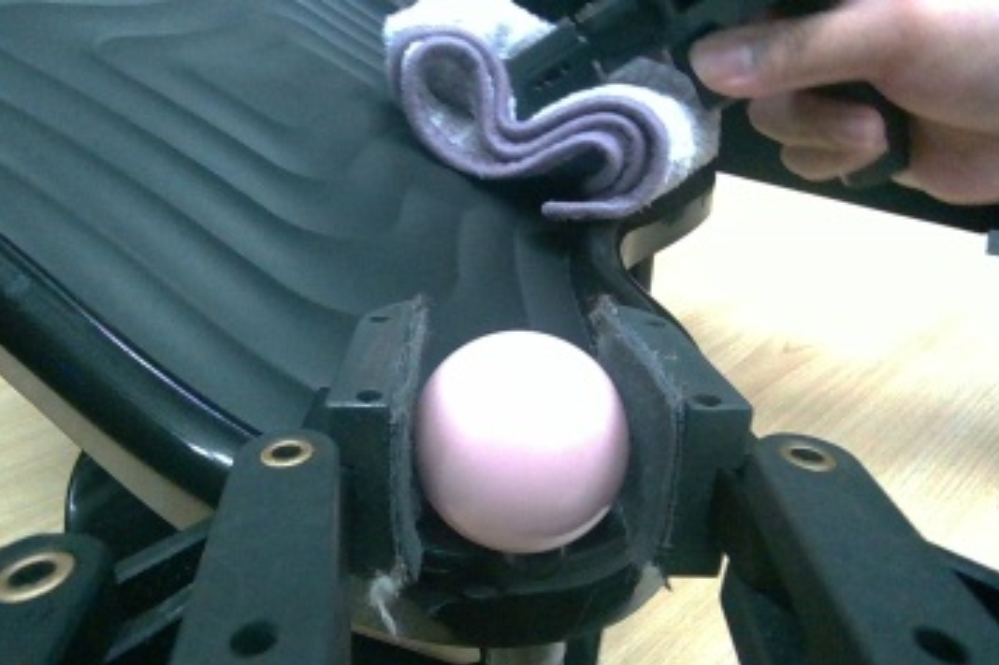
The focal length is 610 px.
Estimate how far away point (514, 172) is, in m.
0.22
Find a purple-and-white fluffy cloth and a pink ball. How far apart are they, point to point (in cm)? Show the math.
Purple-and-white fluffy cloth: at (629, 130), depth ≈ 19.4 cm
Pink ball: at (523, 425), depth ≈ 8.5 cm
Difference across the image ≈ 9.1 cm
Depth difference = 19.4 - 8.5 = 10.9 cm
Total distance = √(difference across the image² + depth difference²) = √(9.1² + 10.9²) = 14.2 cm
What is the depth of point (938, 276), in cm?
39.0
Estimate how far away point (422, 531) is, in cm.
9.1
